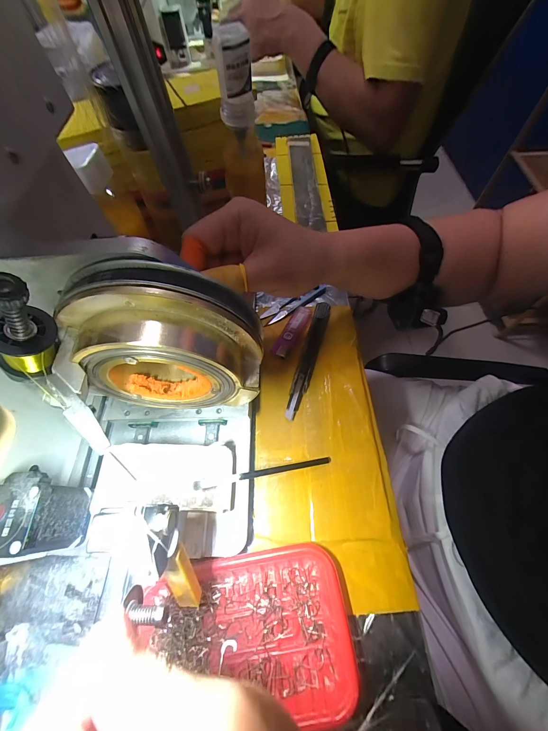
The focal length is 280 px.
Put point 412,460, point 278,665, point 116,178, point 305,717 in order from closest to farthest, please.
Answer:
1. point 305,717
2. point 278,665
3. point 116,178
4. point 412,460

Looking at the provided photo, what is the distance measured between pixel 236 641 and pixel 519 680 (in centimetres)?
30.4

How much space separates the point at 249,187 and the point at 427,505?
0.49 metres

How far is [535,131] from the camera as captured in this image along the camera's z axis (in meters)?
1.06

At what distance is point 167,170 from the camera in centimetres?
26.2

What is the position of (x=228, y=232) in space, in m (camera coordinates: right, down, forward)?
(-0.035, -0.102, 0.216)

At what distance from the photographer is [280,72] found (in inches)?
29.31

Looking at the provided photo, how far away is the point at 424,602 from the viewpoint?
0.35 metres

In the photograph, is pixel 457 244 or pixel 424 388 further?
pixel 424 388

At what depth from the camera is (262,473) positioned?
260 millimetres

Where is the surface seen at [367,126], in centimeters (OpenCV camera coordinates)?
(20.5, -52.3, 61.8)

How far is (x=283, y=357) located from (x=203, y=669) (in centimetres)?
27.9

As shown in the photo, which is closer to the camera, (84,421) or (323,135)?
(84,421)

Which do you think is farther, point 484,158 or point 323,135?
point 484,158

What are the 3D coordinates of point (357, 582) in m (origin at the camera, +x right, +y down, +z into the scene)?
(0.071, 0.183, 0.239)

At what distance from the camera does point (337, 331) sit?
362 millimetres

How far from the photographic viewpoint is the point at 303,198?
44.6 cm

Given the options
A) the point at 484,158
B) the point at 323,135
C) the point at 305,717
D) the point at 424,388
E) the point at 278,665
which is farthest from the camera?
the point at 484,158

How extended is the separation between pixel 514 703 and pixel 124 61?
65.1 centimetres

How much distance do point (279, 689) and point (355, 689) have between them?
0.184 feet

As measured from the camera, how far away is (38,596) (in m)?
0.25

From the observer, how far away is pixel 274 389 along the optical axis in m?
0.32
